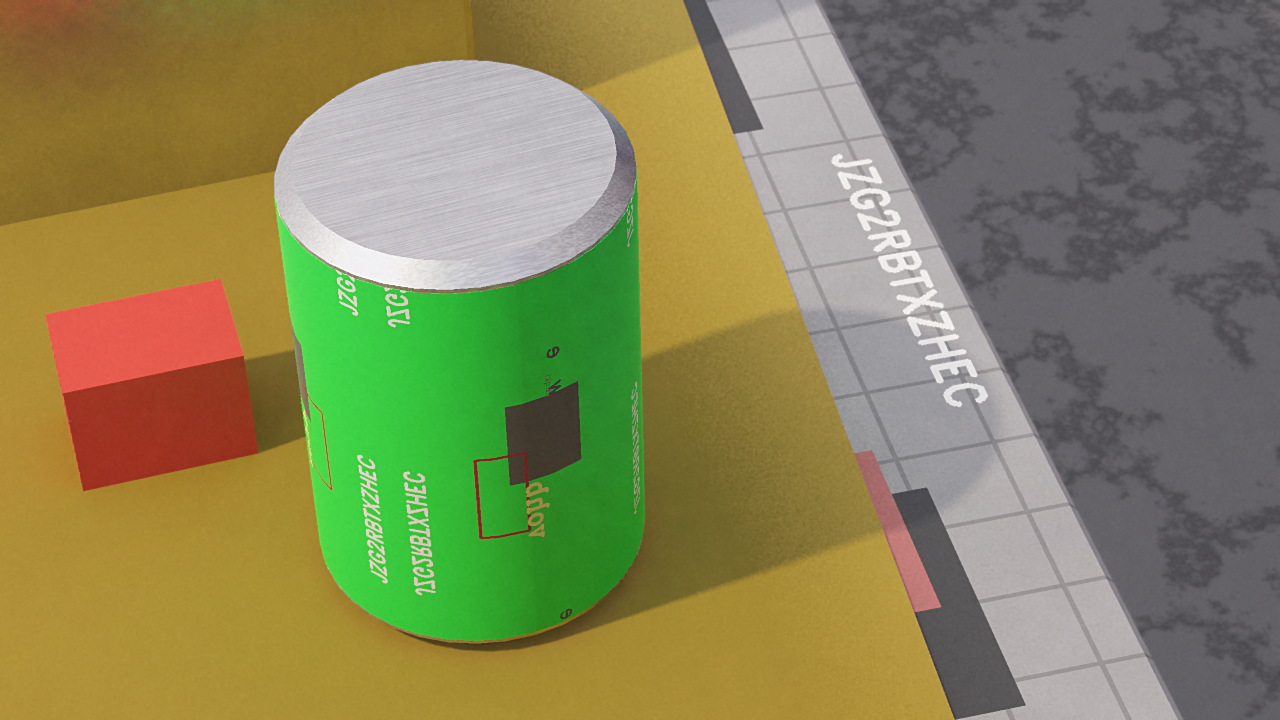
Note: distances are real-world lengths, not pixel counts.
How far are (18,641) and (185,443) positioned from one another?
2.50 inches

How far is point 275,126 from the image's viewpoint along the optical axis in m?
0.74

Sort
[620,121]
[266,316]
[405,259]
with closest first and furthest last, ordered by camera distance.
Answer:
[405,259] → [266,316] → [620,121]

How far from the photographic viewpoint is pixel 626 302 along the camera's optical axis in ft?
1.93

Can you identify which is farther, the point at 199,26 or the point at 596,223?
the point at 199,26

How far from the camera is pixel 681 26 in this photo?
2.624 ft

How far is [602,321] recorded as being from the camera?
58.0 centimetres

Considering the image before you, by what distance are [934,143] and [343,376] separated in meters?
1.22

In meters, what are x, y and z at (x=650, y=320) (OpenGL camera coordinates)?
(0.003, 0.010, -0.707)

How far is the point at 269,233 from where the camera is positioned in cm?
73.5

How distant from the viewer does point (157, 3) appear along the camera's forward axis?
0.71 meters

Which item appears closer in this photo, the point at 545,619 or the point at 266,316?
the point at 545,619

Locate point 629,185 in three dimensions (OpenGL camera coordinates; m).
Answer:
(-0.002, 0.035, -0.576)

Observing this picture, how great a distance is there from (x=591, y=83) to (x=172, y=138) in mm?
118

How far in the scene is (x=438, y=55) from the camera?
0.75 m

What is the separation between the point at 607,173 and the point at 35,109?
0.21m

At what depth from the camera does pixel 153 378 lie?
650 mm
